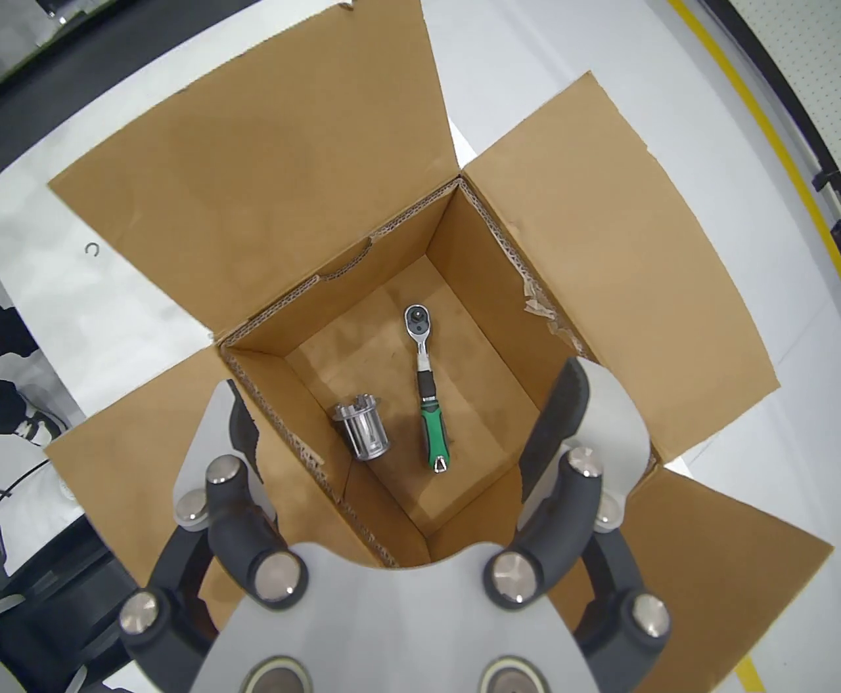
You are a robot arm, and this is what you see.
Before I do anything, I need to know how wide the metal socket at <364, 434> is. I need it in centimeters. 4.4
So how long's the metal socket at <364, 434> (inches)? 2.5
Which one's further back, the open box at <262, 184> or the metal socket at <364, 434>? metal socket
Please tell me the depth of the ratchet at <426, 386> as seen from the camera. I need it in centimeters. 38.0
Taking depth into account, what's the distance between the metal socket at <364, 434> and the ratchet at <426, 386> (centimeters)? 8.9
